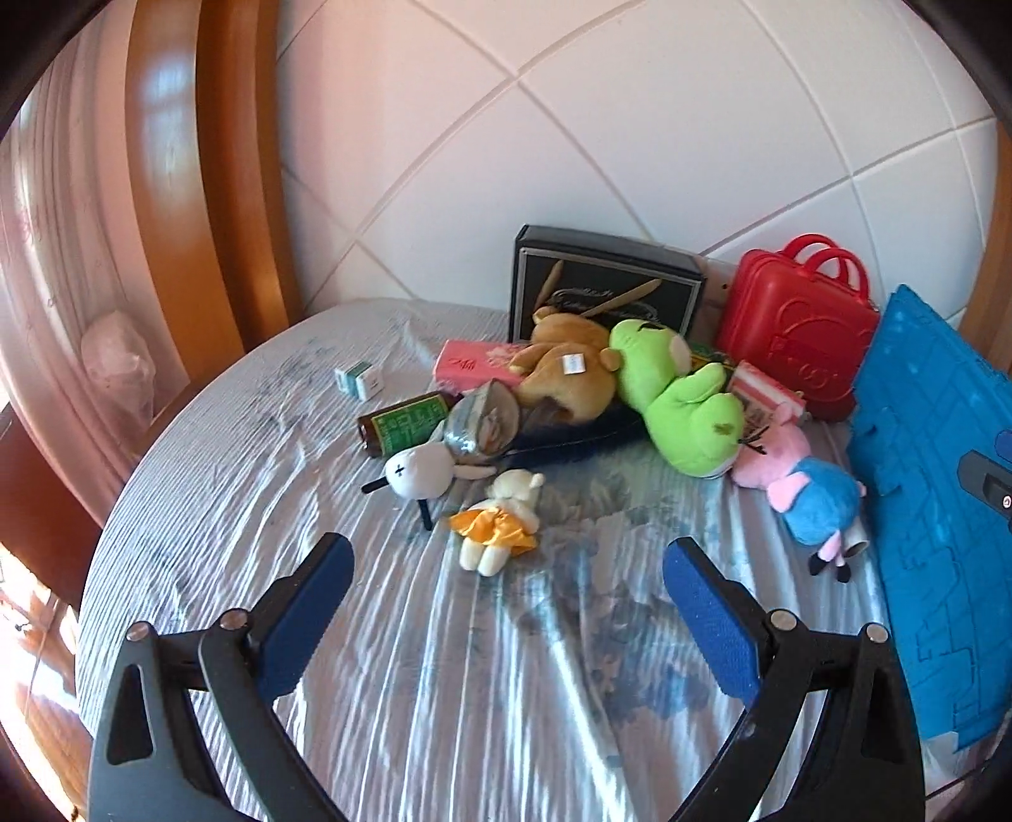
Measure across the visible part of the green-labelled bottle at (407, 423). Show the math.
True span ≈ 10.4 cm
Edge pixels: (362, 441), (452, 407)
Apparent span = √((452 − 362)² + (441 − 407)²) = 96 px
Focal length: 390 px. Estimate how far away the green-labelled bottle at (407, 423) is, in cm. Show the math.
Depth = focal length × true span / apparent span = 390 × 10.4 / 96 = 42.2 cm
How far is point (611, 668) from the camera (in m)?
0.265
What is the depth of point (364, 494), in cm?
38.1
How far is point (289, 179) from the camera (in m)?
0.542
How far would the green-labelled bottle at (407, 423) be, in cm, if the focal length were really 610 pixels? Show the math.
Depth = focal length × true span / apparent span = 610 × 10.4 / 96 = 66.1 cm
